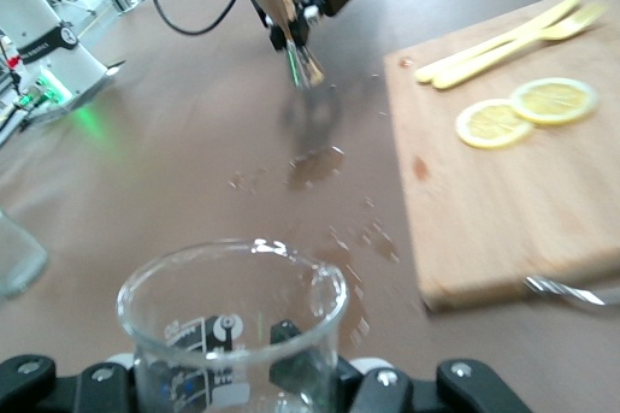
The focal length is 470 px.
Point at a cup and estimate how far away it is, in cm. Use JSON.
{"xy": [230, 320], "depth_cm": 15.3}
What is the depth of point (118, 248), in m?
0.522
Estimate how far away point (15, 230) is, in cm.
54.3
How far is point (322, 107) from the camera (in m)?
0.555
